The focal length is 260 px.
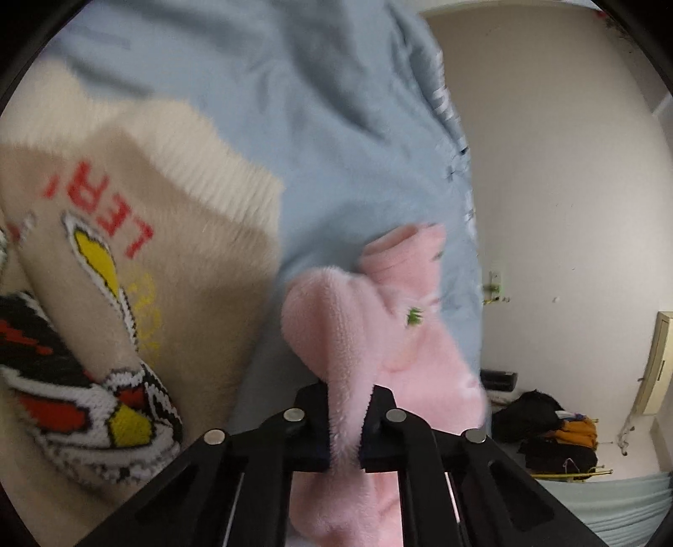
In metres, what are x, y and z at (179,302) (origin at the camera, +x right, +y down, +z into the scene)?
(-0.084, 0.003, 0.120)

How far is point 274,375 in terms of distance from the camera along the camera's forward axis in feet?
0.454

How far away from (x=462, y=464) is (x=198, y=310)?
0.461 feet

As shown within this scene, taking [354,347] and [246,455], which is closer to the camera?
[246,455]

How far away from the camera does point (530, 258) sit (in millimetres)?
1409

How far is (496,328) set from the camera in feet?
5.608

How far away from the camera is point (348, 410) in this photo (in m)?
0.082

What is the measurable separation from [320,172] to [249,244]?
0.102 meters

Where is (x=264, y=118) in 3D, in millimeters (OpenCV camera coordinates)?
(-59, -142, 167)

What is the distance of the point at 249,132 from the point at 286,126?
3.7 centimetres

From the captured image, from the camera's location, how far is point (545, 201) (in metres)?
1.221

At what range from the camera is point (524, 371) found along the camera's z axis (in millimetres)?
1599

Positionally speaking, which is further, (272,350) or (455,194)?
(455,194)

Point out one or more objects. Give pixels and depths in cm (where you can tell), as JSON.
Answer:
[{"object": "pink fleece garment", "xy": [379, 337]}, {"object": "blue bedspread", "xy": [320, 126], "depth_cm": 20.5}, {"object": "beige knit sweater", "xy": [139, 261]}]

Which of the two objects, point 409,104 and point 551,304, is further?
point 551,304

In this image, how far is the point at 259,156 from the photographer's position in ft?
0.551

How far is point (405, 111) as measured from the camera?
39.6cm

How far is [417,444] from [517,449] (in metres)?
2.305
